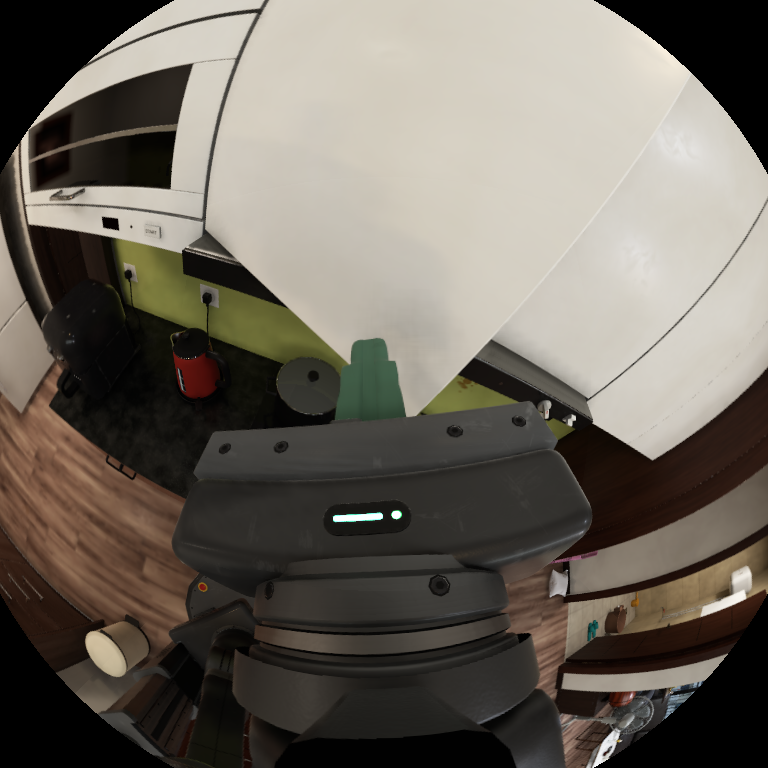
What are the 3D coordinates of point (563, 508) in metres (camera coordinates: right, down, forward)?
(0.041, 0.028, 0.046)

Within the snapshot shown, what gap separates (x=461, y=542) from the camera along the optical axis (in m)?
0.045

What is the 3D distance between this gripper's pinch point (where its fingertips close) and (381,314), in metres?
0.030

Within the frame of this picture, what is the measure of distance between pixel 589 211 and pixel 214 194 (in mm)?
349

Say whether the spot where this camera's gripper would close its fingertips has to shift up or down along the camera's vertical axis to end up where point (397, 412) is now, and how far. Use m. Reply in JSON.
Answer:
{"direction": "down", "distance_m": 0.030}

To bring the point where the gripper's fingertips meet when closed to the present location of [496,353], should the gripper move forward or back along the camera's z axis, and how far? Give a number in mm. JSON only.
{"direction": "forward", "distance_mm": 179}

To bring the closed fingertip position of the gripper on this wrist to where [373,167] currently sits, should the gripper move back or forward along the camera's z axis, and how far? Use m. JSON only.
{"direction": "back", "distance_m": 0.045}

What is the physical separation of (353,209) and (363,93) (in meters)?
0.083

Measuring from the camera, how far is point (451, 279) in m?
0.133

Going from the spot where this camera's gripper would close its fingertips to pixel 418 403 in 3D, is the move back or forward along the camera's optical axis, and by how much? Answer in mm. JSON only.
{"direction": "forward", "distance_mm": 32}

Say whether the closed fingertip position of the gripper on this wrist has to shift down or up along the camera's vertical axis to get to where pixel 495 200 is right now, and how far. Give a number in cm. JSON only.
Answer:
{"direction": "up", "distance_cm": 6.9}

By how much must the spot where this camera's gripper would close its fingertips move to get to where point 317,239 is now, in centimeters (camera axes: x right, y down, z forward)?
(-4.0, -8.6, 0.5)

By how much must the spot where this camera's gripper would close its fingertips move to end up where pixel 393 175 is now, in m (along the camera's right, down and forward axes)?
(0.014, -0.097, -0.047)

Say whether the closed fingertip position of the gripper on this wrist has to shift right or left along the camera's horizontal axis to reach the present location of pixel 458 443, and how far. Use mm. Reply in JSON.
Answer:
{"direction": "right", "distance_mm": 29}

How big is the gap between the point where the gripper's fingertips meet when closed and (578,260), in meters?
0.286

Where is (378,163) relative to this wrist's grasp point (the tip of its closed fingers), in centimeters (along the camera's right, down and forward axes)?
(0.5, -10.8, -4.8)

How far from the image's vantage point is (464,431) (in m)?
0.071

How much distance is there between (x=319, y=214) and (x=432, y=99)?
10.9 cm

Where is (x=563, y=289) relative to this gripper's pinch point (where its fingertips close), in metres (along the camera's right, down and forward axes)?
(0.238, -0.102, 0.106)

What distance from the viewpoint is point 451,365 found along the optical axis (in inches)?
6.35
